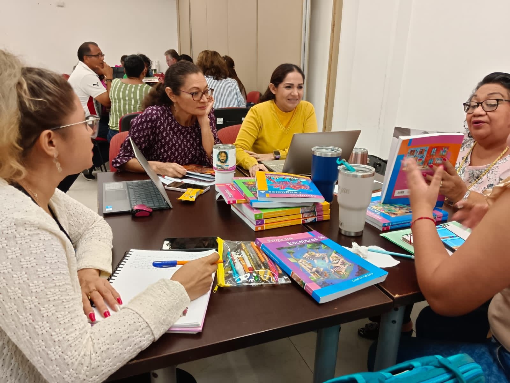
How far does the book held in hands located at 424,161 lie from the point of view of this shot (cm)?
116.3 centimetres
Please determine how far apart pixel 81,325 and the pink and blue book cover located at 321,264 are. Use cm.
49.1 centimetres
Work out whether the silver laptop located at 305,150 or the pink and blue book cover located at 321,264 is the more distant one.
The silver laptop
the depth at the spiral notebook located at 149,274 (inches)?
35.8 inches
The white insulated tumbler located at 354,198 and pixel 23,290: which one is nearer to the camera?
Pixel 23,290
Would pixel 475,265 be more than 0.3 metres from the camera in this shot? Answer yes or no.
Yes
